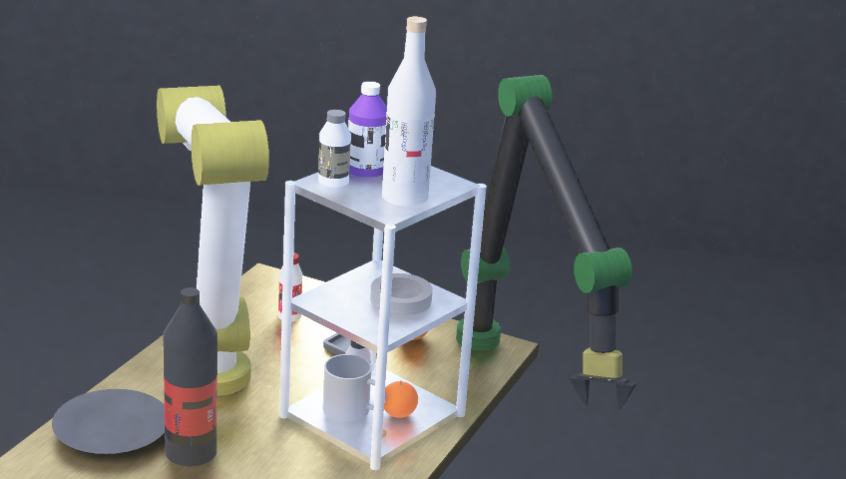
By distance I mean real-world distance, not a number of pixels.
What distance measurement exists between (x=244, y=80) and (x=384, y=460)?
300.5cm

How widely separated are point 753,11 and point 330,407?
2981 mm

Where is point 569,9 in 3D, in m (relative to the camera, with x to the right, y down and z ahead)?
(0.513, -0.808, 5.034)

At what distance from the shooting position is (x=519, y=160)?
260.0cm

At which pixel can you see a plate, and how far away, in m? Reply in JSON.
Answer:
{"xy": [110, 421], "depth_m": 2.512}

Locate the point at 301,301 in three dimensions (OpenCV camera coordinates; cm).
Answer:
(-20.9, 10.7, 246.6)

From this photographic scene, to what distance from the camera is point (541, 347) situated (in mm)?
4689

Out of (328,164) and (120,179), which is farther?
(120,179)

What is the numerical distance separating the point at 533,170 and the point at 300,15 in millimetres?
1023

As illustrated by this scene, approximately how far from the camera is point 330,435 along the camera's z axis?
8.210 ft

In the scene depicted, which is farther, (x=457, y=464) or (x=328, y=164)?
(x=457, y=464)

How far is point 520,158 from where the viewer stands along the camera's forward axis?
259.8 cm

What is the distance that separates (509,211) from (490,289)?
0.18m

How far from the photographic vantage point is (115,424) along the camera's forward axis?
8.219 ft

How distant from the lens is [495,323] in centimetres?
285.1

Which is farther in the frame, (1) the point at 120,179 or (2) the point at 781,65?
(1) the point at 120,179

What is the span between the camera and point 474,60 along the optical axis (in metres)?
5.14

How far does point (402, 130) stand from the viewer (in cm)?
226.1
